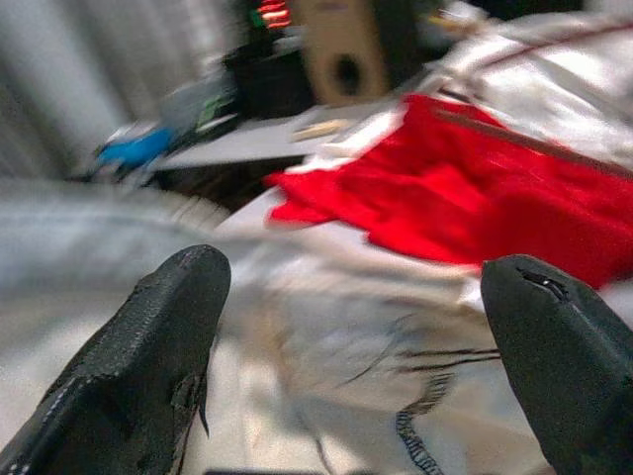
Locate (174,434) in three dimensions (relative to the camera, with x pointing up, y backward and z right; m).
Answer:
(-0.035, -0.072, -0.026)

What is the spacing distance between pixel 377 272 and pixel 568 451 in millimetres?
67

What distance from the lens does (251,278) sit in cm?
14.0

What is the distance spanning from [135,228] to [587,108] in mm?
549

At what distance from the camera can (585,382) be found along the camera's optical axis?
0.064 meters

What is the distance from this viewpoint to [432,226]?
1.391ft

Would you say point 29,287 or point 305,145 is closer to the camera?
point 29,287

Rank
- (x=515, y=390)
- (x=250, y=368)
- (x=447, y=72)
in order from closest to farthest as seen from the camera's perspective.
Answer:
1. (x=515, y=390)
2. (x=250, y=368)
3. (x=447, y=72)

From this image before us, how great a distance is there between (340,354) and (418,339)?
0.028 m

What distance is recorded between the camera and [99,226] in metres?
0.133

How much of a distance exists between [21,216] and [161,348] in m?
0.091

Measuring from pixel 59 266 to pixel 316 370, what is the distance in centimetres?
9.6

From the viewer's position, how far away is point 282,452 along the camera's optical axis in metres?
0.160

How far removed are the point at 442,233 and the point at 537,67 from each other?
0.312m

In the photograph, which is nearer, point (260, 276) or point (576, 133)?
point (260, 276)

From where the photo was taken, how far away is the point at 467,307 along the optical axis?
0.119m

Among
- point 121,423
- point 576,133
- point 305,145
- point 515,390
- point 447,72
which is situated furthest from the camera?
point 305,145

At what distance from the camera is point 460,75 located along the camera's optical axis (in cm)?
58.3

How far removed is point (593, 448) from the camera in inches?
2.44

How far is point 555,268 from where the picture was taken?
85 mm

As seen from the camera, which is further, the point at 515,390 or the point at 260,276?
the point at 260,276

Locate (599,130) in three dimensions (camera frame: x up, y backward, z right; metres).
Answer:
(0.128, -0.471, 0.331)

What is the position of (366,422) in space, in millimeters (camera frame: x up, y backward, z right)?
(-81, -178, 21)
